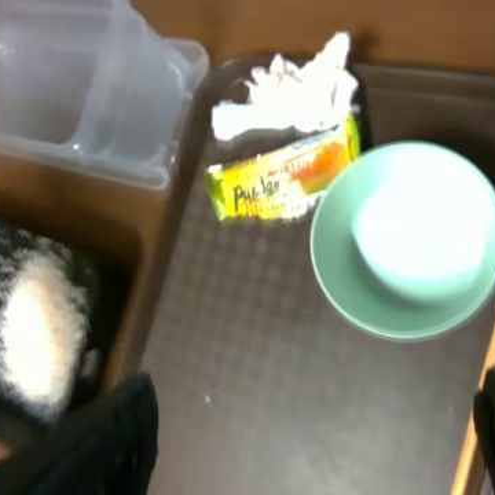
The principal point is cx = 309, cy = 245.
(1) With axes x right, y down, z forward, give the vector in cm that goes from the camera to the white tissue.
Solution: (-0.7, -11.8, 35.4)
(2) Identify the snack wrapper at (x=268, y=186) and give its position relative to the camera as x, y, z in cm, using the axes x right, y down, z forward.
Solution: (-3.3, -4.7, 35.8)
